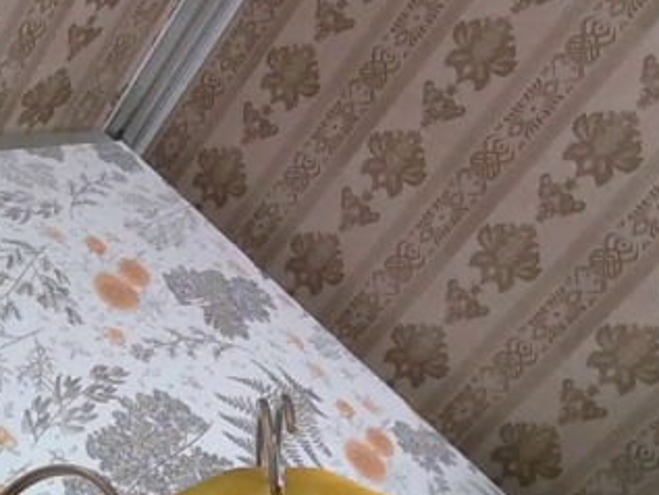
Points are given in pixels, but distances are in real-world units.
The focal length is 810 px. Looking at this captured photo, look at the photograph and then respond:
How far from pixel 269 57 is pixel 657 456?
0.538 metres

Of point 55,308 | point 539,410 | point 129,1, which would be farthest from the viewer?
point 539,410

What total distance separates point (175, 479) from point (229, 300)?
0.792 feet

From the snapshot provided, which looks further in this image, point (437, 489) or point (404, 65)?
point (404, 65)

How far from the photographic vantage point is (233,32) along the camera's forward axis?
0.852 m

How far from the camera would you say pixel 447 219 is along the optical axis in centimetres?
80.7

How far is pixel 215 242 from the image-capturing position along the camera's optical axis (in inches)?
31.38

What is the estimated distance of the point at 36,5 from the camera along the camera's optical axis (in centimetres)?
64.7

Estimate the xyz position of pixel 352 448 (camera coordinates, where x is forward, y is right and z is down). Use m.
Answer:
(0.662, 0.017, 0.160)

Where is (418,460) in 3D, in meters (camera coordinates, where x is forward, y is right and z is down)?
(0.716, 0.076, 0.183)

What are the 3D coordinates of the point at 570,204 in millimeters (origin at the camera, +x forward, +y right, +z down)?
(767, 221, -40)

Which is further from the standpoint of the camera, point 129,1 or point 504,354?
point 504,354

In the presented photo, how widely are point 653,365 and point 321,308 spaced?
323 mm

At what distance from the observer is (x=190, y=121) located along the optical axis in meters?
0.888

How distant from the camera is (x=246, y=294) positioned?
2.466 feet

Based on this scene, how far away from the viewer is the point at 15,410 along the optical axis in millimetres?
460

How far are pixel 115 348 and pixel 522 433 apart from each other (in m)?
0.434

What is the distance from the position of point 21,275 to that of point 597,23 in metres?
0.536

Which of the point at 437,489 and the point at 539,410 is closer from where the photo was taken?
the point at 437,489

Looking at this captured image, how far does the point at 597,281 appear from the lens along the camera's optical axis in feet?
2.526

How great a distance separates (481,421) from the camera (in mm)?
827

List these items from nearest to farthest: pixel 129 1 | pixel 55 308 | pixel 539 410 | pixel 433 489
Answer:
pixel 55 308 → pixel 433 489 → pixel 129 1 → pixel 539 410

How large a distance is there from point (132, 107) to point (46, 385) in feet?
1.498
